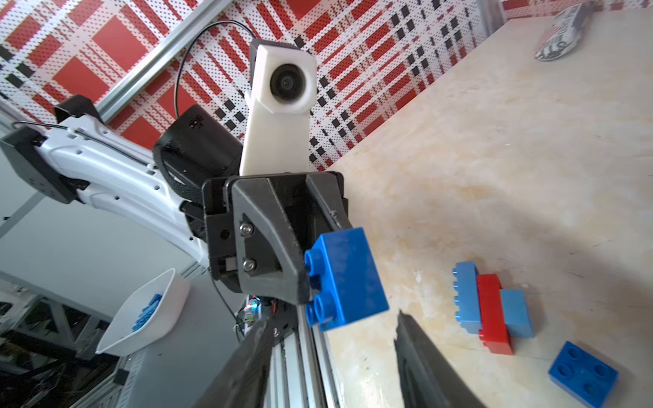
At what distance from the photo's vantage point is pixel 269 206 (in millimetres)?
133

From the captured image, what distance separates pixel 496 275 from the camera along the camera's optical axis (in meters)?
0.27

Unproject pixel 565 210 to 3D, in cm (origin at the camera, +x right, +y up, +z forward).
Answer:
(28.2, -0.7, 29.2)

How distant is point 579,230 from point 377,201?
28.5cm

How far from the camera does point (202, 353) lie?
51.3cm

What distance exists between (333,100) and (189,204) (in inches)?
19.78

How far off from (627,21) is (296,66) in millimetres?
626

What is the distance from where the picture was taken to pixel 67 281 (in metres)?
0.78

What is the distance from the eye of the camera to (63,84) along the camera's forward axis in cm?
54.1

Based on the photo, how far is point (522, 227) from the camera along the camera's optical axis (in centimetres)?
30.9

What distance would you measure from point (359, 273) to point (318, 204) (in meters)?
0.06

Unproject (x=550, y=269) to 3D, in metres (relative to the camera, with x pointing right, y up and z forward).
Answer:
(0.240, -0.065, 0.267)

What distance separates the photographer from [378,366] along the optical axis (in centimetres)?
31.0

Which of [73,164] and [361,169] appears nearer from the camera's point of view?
[73,164]

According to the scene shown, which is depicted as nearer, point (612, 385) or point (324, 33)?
point (612, 385)

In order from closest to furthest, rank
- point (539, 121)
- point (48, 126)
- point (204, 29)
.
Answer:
point (48, 126) → point (539, 121) → point (204, 29)

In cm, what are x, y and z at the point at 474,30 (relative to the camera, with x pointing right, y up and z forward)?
(40.7, 44.7, 66.9)

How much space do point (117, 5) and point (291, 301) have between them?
690 millimetres

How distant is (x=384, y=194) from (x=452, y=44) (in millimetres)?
491

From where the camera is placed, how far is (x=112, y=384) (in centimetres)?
62.9

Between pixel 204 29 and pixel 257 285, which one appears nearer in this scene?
pixel 257 285

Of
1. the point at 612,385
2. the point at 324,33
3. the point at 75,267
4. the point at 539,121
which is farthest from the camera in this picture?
the point at 75,267

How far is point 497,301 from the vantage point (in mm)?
251
